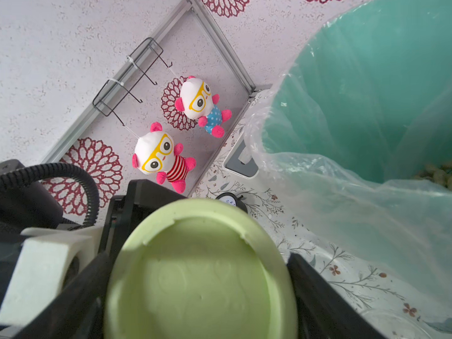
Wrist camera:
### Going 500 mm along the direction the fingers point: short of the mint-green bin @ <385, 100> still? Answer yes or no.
no

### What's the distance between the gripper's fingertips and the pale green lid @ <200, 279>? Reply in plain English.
The pale green lid @ <200, 279> is located 10 mm from the end effector's fingertips.

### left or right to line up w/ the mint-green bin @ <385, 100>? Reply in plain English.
Aligning the TCP with the mint-green bin @ <385, 100> requires a shift to the right.

